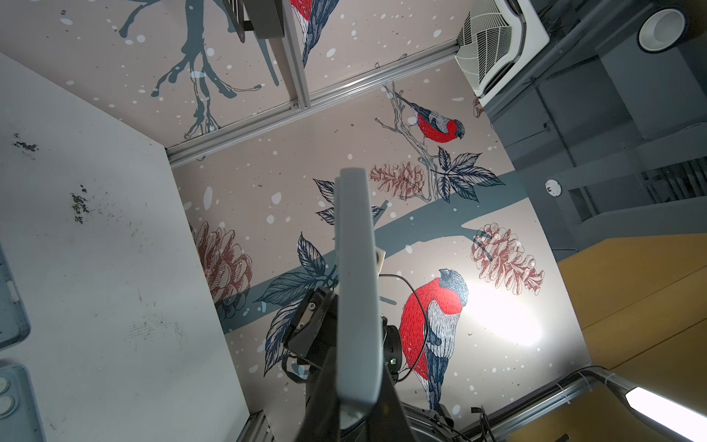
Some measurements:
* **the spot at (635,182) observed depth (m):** 1.70
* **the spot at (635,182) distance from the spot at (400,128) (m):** 2.02
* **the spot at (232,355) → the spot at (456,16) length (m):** 1.12
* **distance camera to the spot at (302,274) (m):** 0.72
